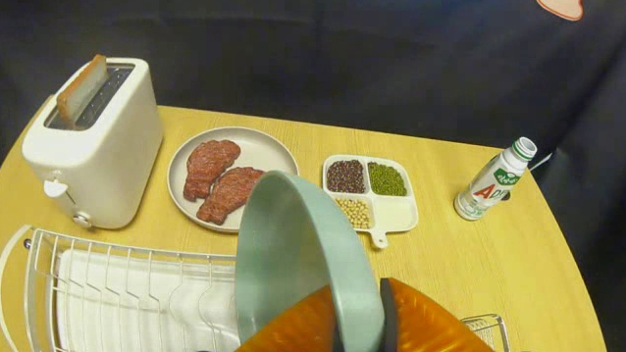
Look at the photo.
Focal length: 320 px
Can you tell if the spot at pixel (x=485, y=29) is more than 30 cm away from the camera? (yes/no)
Answer:
Yes.
At what distance from the camera does the spot at pixel (x=396, y=84) appear in cm? Reply in plain English.
Answer:
I'd say 65.8 cm.
Q: distance between the spot at pixel (x=426, y=152) and the spot at pixel (x=569, y=166) in cm? Reply in plain English.
Answer:
About 53.5 cm.
